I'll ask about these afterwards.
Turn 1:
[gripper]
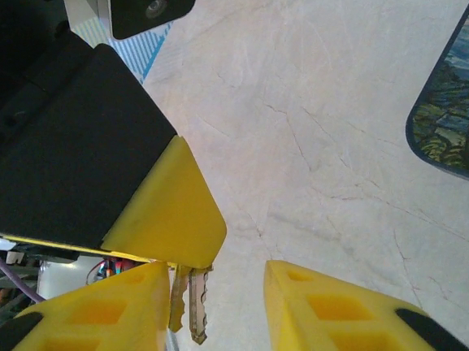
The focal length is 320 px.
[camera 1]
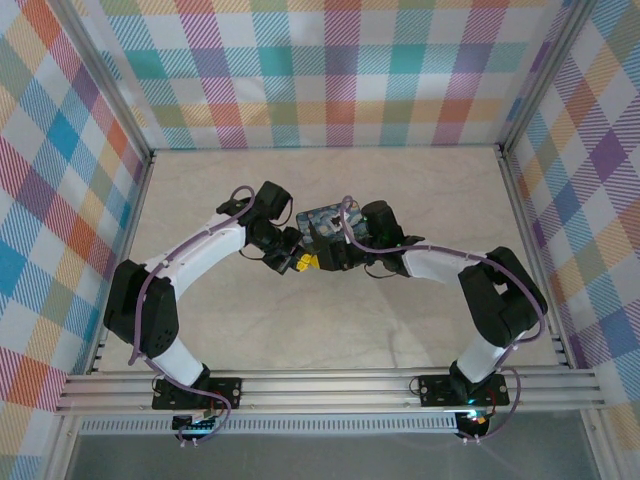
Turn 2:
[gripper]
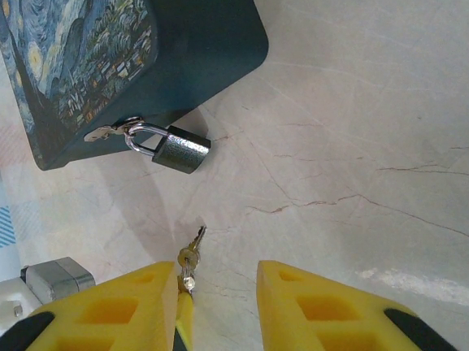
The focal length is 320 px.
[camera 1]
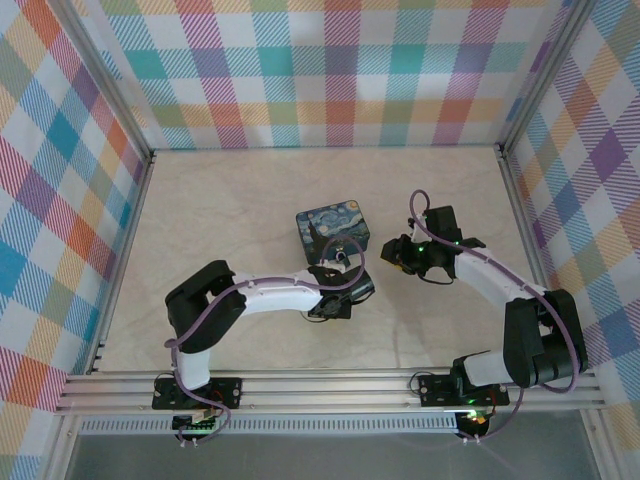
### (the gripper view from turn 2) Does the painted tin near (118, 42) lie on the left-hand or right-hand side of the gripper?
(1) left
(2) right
1

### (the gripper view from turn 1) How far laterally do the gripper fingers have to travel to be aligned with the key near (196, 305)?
6 millimetres left

